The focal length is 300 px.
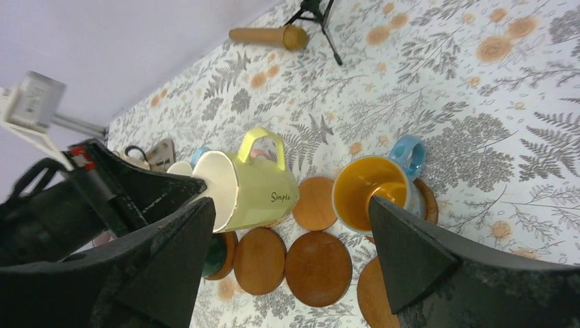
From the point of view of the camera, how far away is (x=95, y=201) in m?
0.235

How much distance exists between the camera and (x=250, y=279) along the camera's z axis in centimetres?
49.9

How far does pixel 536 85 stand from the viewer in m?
0.369

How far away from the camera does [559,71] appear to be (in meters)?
0.361

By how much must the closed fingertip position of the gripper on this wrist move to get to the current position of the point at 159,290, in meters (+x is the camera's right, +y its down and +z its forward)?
(-0.040, 0.020, -0.059)

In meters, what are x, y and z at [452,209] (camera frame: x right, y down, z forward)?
(0.206, 0.054, 0.380)

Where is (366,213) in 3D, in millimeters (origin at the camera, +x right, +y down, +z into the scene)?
(105, 65, 419)

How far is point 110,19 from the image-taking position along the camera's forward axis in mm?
668

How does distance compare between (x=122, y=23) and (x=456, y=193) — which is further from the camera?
(x=122, y=23)

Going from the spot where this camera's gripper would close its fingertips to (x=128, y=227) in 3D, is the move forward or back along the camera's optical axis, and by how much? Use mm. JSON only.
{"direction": "forward", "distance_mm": 108}

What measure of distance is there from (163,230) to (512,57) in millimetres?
479

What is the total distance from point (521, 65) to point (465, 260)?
0.437 m

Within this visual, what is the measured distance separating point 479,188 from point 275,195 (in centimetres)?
25.9

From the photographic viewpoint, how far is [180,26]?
0.717 meters

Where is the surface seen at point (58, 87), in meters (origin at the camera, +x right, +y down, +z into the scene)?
(-0.180, -0.062, 0.225)

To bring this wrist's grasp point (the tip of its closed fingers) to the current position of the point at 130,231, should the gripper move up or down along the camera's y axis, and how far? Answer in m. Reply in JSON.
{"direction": "down", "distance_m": 0.038}

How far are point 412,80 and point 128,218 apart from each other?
42.7cm

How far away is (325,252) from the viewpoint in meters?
0.443

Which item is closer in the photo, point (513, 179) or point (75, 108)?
point (513, 179)

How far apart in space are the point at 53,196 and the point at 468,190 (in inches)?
17.29

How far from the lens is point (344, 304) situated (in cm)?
41.7

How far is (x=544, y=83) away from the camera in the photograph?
366 mm

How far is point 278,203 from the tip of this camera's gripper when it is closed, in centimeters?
18.1

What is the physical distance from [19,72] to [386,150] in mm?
929

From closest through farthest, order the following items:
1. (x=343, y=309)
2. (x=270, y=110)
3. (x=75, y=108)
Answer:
(x=343, y=309), (x=270, y=110), (x=75, y=108)

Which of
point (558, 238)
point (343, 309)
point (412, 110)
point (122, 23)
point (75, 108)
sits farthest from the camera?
point (75, 108)

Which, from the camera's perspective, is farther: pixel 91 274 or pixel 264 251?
pixel 264 251
